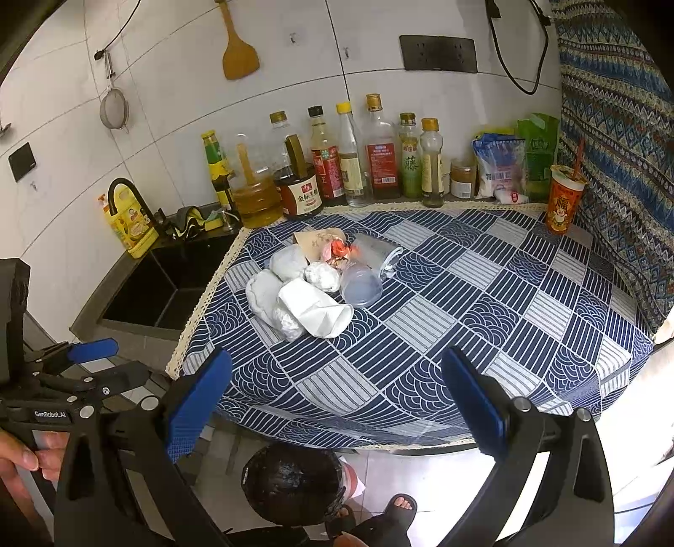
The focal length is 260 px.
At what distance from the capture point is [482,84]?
38.3 cm

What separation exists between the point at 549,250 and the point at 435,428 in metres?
0.389

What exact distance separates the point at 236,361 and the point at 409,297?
27.0cm

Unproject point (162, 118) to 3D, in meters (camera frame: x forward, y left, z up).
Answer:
(0.518, 0.500, 0.469)

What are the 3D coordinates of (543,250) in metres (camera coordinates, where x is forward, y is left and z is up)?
(0.372, -0.399, 0.055)

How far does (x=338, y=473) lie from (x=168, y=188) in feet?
3.138

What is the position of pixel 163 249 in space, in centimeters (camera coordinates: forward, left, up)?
(69.9, 54.9, 9.5)

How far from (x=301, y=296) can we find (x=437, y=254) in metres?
0.249

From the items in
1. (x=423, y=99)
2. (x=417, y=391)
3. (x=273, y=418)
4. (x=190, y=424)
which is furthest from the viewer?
(x=423, y=99)

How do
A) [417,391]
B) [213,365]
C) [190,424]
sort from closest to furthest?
[190,424], [213,365], [417,391]

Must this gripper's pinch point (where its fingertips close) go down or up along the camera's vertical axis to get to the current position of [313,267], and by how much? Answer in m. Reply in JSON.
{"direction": "up", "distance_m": 0.054}

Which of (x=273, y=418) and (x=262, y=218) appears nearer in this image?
(x=273, y=418)

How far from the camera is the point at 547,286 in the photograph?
0.319 meters

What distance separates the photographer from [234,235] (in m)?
0.630

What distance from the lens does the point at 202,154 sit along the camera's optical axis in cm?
60.4

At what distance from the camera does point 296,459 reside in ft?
1.831

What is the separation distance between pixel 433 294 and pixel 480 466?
0.963 meters

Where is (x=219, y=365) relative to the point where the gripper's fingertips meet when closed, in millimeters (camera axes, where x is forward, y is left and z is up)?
(-29, 51, -1)

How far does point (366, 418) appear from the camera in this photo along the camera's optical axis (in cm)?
29.0

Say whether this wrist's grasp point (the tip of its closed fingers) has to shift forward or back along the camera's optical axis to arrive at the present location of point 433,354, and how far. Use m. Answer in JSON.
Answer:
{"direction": "forward", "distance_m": 0.170}

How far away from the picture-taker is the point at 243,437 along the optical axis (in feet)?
3.260

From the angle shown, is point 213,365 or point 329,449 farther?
point 329,449

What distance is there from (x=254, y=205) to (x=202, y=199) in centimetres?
27.5

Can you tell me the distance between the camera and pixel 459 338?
1.002 ft

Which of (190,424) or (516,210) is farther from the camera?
(516,210)

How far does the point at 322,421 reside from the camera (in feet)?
1.143

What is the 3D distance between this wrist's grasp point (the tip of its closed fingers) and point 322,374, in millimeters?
201
